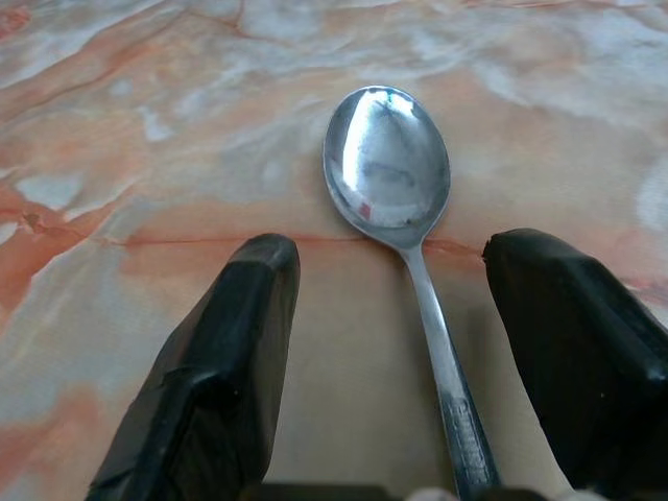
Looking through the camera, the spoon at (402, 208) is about 13 centimetres away.
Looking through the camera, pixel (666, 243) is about 12 centimetres away.
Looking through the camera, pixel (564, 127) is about 15 centimetres away.
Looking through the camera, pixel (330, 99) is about 18 centimetres away.
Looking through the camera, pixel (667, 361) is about 6 centimetres away.
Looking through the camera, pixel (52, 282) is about 14 centimetres away.
